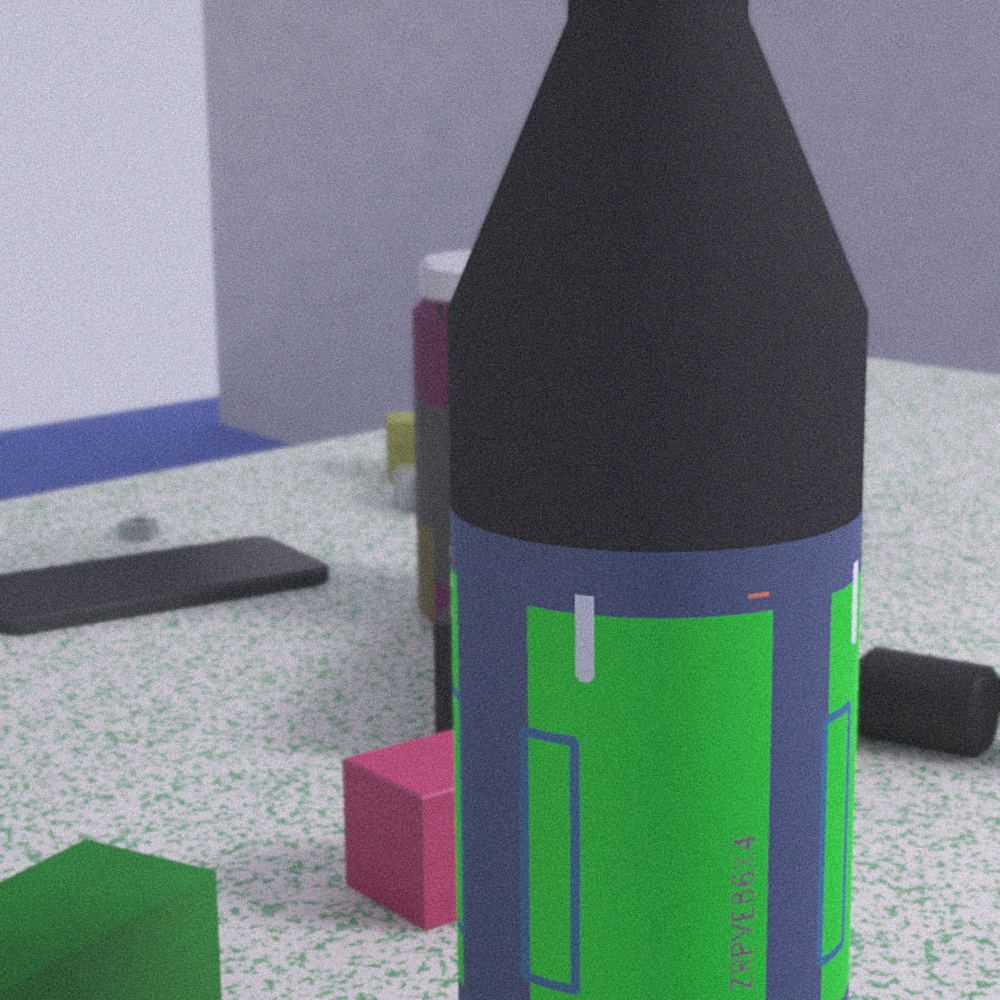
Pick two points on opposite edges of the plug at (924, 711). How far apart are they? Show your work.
Actual size ≈ 3.0 cm
Opposite edges: (919, 747), (934, 656)
Size in the image = √((934 − 919)² + (747 − 656)²) = 92 px
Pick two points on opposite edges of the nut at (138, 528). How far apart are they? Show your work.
Actual size ≈ 1.8 cm
Opposite edges: (118, 530), (157, 528)
Size in the image = √((157 − 118)² + (530 − 528)²) = 39 px
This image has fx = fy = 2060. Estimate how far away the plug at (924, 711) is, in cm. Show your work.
Distance = focal length × actual size ÷ size in the image = 2060 × 3.0 ÷ 92 = 67.2 cm
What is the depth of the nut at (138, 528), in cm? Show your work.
Distance = focal length × actual size ÷ size in the image = 2060 × 1.8 ÷ 39 = 95.1 cm
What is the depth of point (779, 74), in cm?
394.0
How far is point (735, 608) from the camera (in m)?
0.35
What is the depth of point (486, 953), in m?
0.38
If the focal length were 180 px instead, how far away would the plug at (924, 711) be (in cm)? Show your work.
Distance = focal length × actual size ÷ size in the image = 180 × 3.0 ÷ 92 = 5.9 cm
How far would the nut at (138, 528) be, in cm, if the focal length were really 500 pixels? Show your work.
Distance = focal length × actual size ÷ size in the image = 500 × 1.8 ÷ 39 = 23.1 cm
